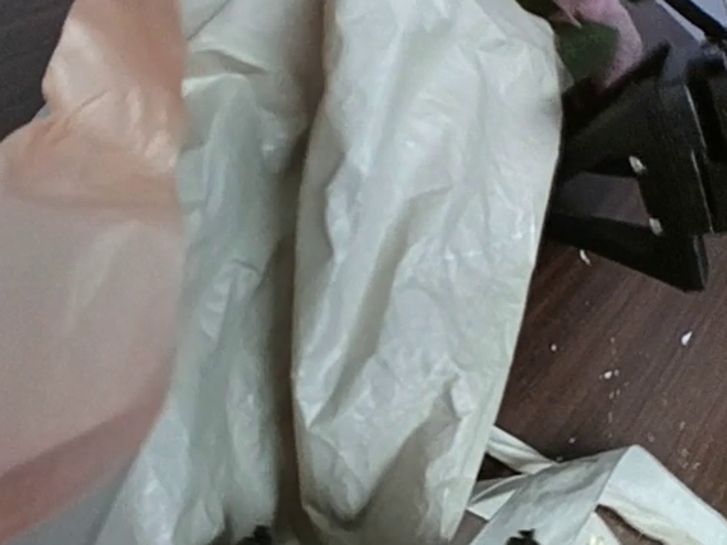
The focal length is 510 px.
Operator: I'm trying to figure out if pixel (650, 318) or pixel (482, 490) is closer to the camera. Which? Reply in plain English.
Robot: Pixel (482, 490) is in front.
Operator: please estimate depth for pixel (714, 299)
Reply in plain English.
Robot: Somewhere near 23.3 centimeters.
Operator: Tell me the distance from the viewpoint to pixel (718, 506). Reply in plain English.
Robot: Depth: 17.4 centimeters.
Operator: I need to know which of pixel (546, 113) and pixel (8, 133) is farther from the camera. Reply in plain English.
Robot: Pixel (8, 133) lies farther out.
